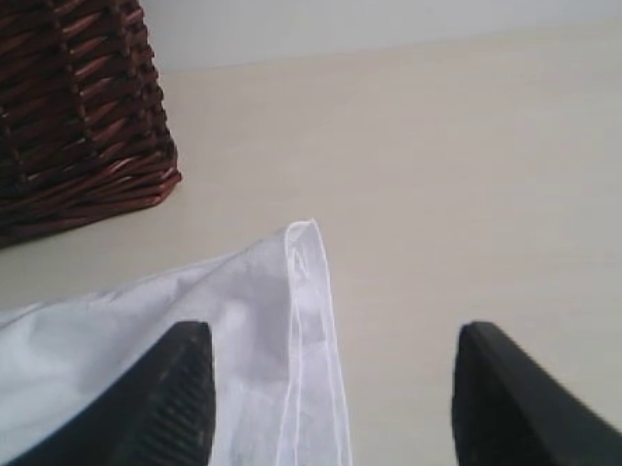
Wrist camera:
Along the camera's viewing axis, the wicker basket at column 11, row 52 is 0.402 m out.
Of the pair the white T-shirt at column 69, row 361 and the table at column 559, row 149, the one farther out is the table.
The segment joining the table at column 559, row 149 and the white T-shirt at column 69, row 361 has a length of 0.345 m.
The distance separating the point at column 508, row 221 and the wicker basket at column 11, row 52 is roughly 0.313 m.
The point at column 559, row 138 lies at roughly 0.496 m from the camera.
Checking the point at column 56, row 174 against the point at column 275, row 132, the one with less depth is the point at column 56, row 174.
